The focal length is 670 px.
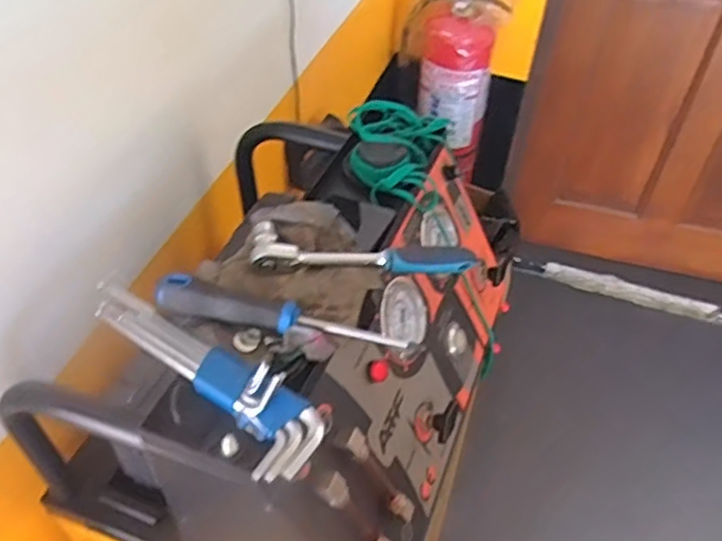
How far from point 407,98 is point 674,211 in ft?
2.501

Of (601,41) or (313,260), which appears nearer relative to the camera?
(313,260)

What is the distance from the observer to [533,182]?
1.752 metres

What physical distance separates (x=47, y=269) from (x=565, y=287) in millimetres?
1482

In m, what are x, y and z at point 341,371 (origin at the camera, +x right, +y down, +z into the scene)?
(-0.015, 0.082, 0.541)

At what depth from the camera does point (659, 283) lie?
5.866 ft

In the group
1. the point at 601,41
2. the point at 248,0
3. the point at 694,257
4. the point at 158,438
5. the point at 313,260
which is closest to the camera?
the point at 158,438

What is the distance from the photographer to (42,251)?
64.5cm

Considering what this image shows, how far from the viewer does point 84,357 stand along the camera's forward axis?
677 millimetres

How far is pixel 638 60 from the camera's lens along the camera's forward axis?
1.484 meters

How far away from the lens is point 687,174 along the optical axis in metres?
1.640

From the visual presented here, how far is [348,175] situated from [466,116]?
877mm

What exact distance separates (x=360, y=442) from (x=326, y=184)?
0.915 feet

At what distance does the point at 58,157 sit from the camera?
66.5cm

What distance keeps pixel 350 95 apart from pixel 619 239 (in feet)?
2.714

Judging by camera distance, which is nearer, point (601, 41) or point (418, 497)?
point (418, 497)

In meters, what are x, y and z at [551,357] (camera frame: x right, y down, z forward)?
(0.543, 0.248, 1.889)

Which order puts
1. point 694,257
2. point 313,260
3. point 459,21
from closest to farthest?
point 313,260, point 459,21, point 694,257

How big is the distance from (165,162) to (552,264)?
129.7cm

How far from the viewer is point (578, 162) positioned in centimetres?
167.9

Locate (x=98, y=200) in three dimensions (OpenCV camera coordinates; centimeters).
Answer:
(-27.4, -7.2, 70.7)

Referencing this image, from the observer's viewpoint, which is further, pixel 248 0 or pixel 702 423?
pixel 702 423

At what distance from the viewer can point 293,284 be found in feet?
1.752
